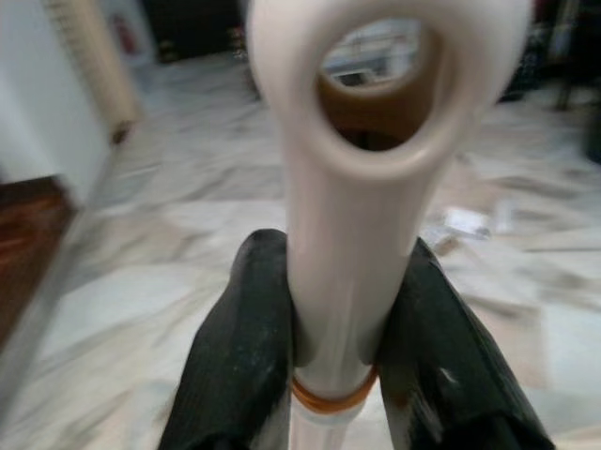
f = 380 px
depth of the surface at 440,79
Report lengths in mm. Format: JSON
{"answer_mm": 67}

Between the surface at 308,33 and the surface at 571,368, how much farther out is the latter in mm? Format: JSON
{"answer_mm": 785}

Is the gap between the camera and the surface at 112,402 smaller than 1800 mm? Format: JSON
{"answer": true}

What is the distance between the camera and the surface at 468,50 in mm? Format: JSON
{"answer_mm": 62}

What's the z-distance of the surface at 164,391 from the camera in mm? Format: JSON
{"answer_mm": 896}

